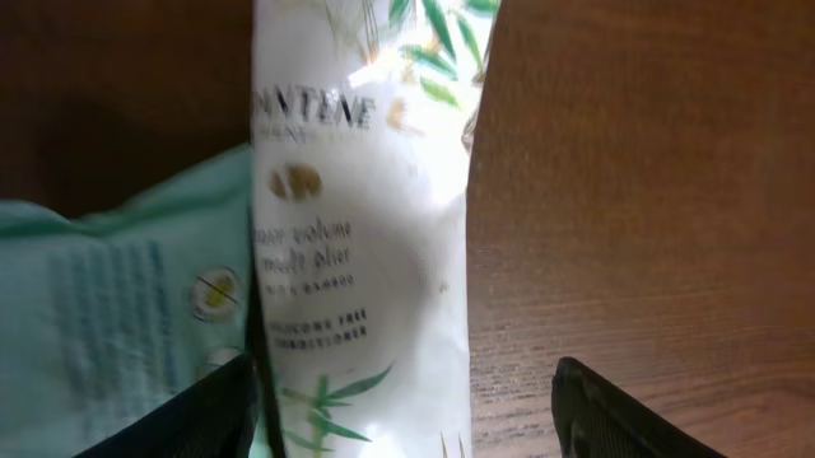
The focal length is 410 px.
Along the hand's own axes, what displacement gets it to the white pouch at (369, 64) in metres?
0.007 m left, 0.066 m up, 0.021 m forward
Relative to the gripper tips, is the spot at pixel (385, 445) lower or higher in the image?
lower
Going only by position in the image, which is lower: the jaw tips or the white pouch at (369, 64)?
the jaw tips
